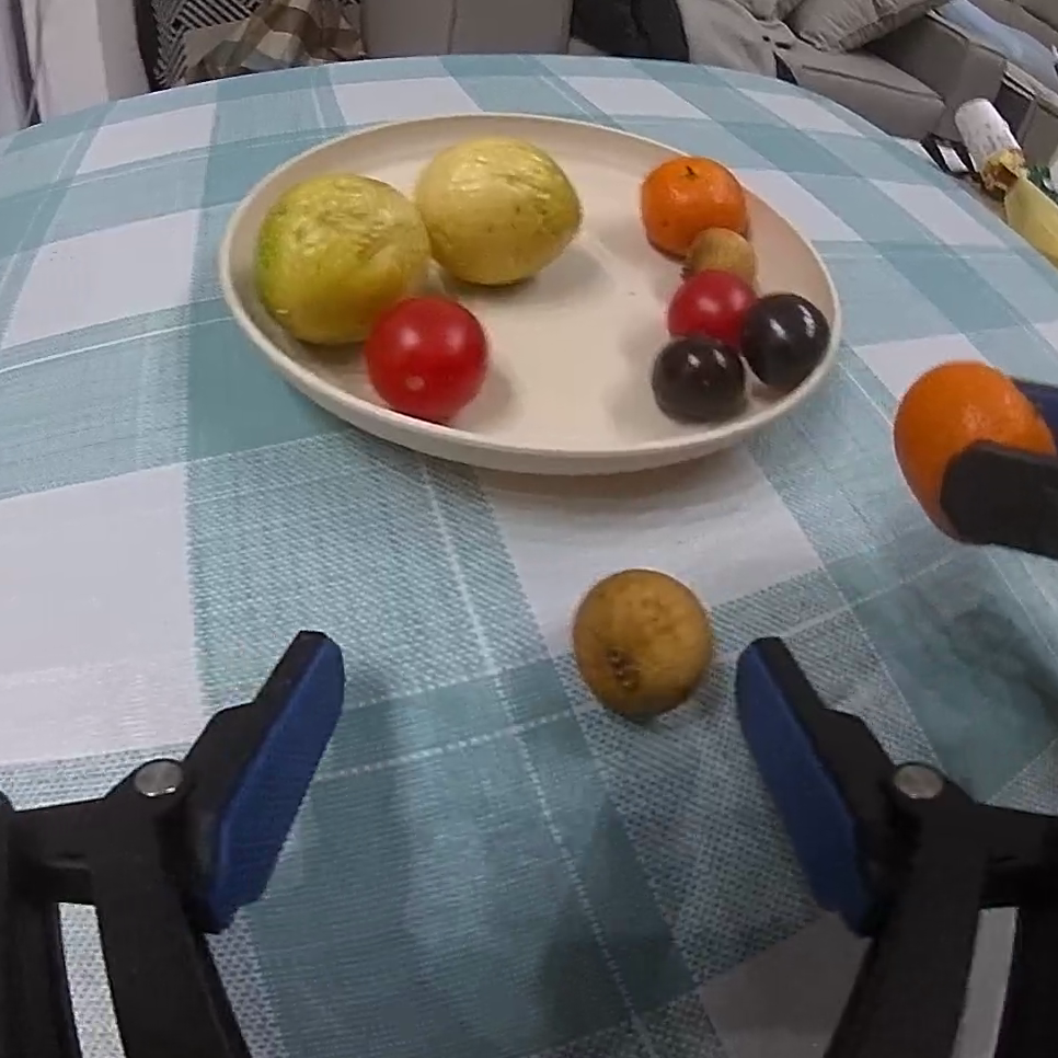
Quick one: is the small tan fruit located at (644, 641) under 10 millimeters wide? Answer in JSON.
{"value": false}
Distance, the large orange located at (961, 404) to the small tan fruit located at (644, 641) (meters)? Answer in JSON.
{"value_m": 0.077}
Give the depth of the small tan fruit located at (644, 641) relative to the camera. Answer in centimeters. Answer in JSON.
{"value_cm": 11.6}
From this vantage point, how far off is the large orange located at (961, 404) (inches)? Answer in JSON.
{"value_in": 4.4}
